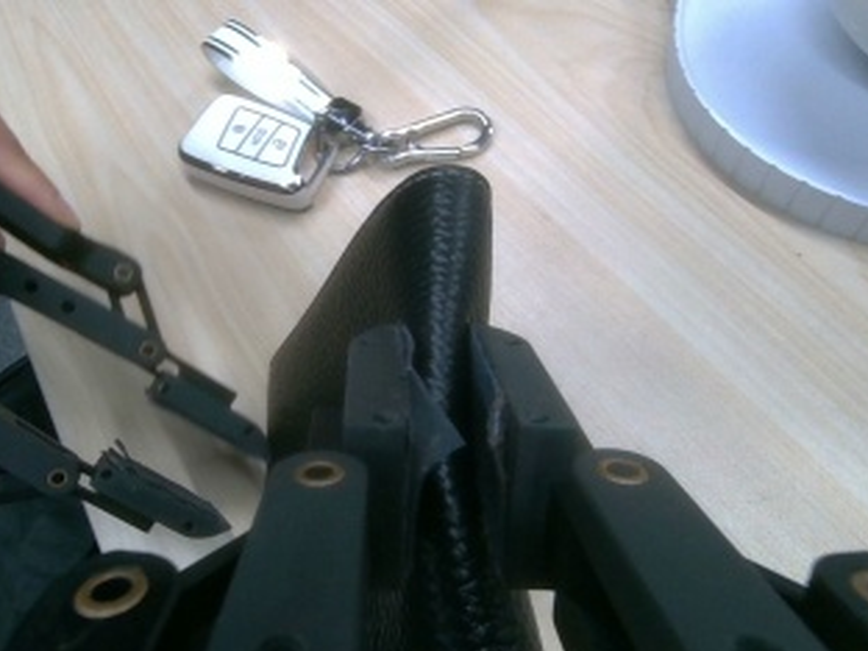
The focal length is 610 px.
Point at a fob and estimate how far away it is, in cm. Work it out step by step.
Pixel: (254, 148)
Edges: (242, 192), (272, 108)
Size in the image = √((272 - 242)² + (192 - 108)²) = 89 px
True size ≈ 3.7 cm
Depth = focal length · true size / size in the image = 610 · 3.7 / 89 = 25.4 cm
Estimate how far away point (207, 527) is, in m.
0.17
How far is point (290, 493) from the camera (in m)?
0.06
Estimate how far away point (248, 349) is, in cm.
22.0
